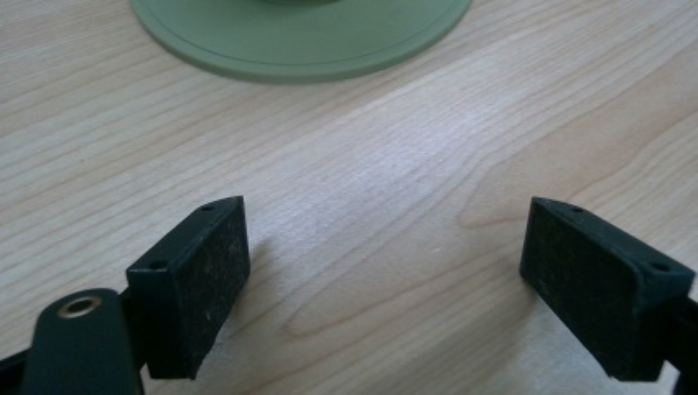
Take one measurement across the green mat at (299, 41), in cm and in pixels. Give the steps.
Actual size ≈ 10.8 cm
Edge pixels: (158, 41), (435, 41)
Size in the image = 435 - 158 = 277 px
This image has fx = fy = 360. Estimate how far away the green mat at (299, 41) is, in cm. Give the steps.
Distance from the camera = focal length * actual size / size in the image = 360 * 10.8 / 277 = 14.0 cm
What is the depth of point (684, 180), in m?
0.115
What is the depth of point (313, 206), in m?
0.111
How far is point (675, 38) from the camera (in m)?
0.144
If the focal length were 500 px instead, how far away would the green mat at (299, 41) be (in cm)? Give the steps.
Distance from the camera = focal length * actual size / size in the image = 500 * 10.8 / 277 = 19.5 cm
